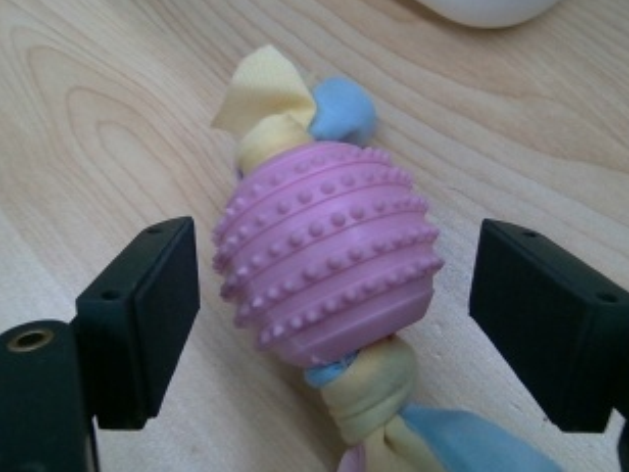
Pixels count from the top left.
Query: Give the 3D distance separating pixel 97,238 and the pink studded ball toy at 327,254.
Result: 9.4 cm
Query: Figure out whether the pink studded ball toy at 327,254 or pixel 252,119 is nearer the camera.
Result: the pink studded ball toy at 327,254
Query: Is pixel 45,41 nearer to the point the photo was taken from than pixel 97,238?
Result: no
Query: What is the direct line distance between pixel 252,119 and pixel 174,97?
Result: 5.8 cm
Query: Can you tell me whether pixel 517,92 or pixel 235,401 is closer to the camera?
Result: pixel 235,401
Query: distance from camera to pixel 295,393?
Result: 13.1 cm
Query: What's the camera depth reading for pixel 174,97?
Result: 16.8 cm
